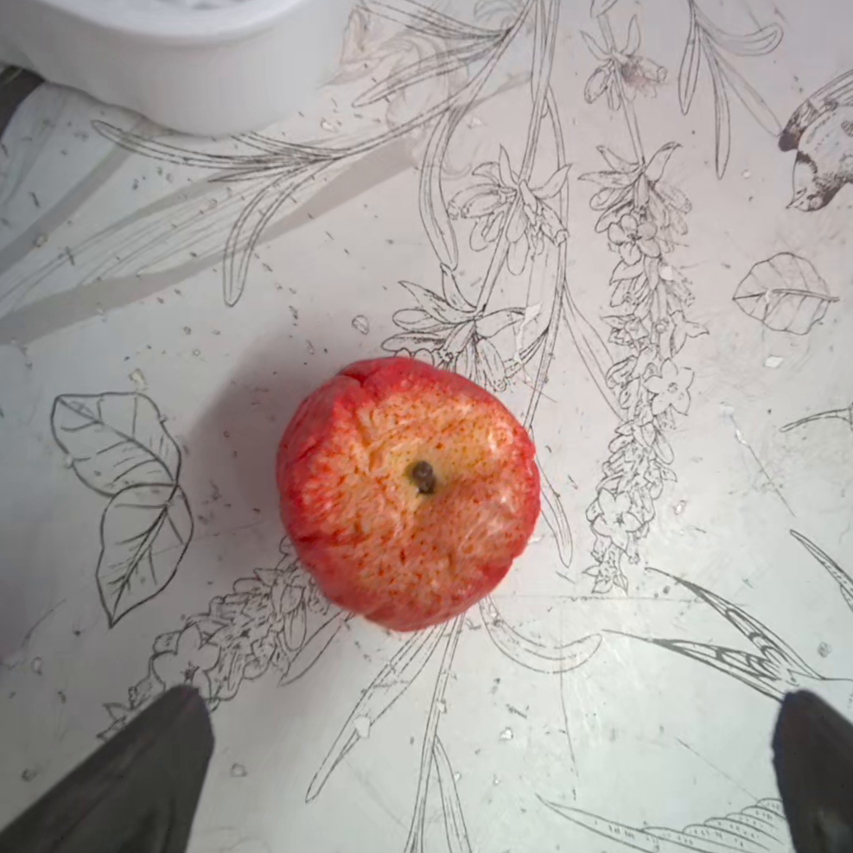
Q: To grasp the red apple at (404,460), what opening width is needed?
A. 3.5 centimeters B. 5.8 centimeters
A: B
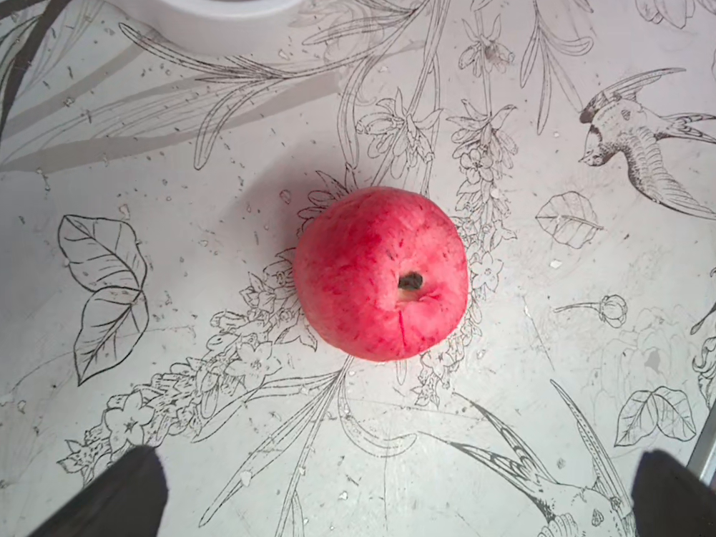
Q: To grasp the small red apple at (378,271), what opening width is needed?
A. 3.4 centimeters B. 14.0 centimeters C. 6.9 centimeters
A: C
